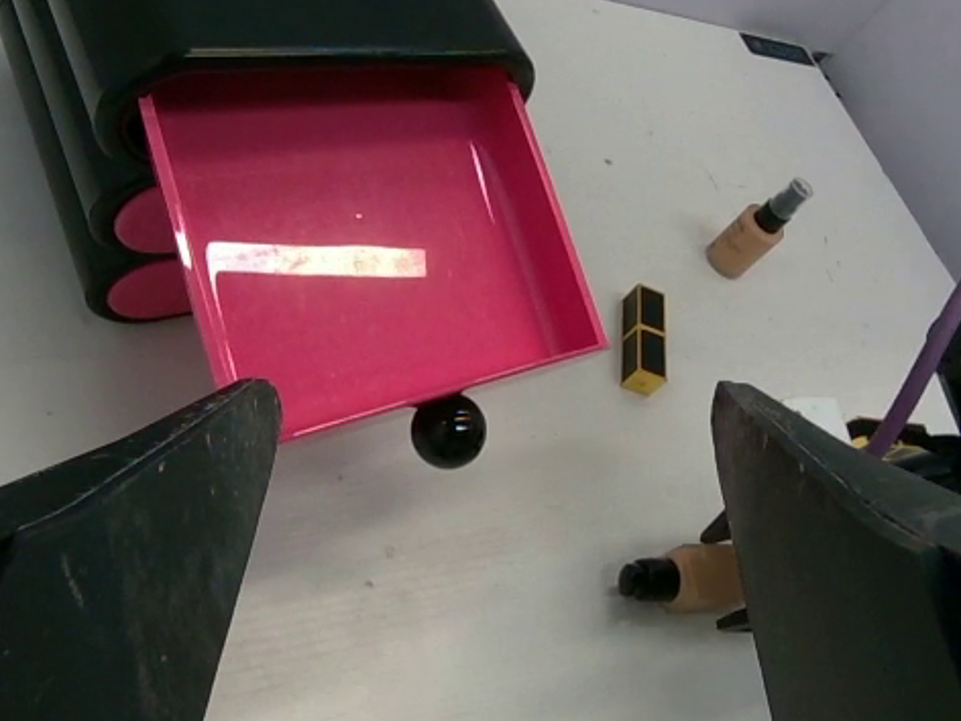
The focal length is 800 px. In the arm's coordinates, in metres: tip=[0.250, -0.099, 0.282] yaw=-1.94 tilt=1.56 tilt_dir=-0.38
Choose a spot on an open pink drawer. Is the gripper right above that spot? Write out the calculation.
Open pink drawer: at (353, 251)
Spot straight below the gripper: (230, 699)
Error right in the picture ≈ -0.005 m, after correcting for the viewing angle (in raw pixels, the point is right of the landing spot)
Error up in the picture ≈ 0.152 m
Picture right, in the arm's axes = (cos(yaw), sin(yaw)) = (cos(-1.94), sin(-1.94)) = (-0.361, -0.933)
Picture up, in the arm's axes = (-sin(yaw), cos(yaw)) = (0.933, -0.361)
Move = error right × picture right + error up × picture up = -0.005 × (-0.361, -0.933) + 0.152 × (0.933, -0.361) = (0.144, -0.050) m
Target = tip + move = (0.250, -0.099) + (0.144, -0.050) = (0.394, -0.149) m
Distance to move = √(0.144² + (-0.050)²) = 0.152 m
Lined up (within 0.02 m)? 0.152 ≥ 0.02, so no
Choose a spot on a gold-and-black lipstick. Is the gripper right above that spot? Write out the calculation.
Gold-and-black lipstick: at (642, 339)
Spot straight below the gripper: (230, 699)
Error right in the picture ≈ 0.210 m
Error up in the picture ≈ 0.237 m
Picture right, in the arm's axes = (cos(yaw), sin(yaw)) = (cos(-1.94), sin(-1.94)) = (-0.361, -0.933)
Picture up, in the arm's axes = (-sin(yaw), cos(yaw)) = (0.933, -0.361)
Move = error right × picture right + error up × picture up = 0.210 × (-0.361, -0.933) + 0.237 × (0.933, -0.361) = (0.145, -0.281) m
Target = tip + move = (0.250, -0.099) + (0.145, -0.281) = (0.395, -0.380) m
Distance to move = √(0.145² + (-0.281)²) = 0.316 m
Lined up (within 0.02 m)? 0.316 ≥ 0.02, so no
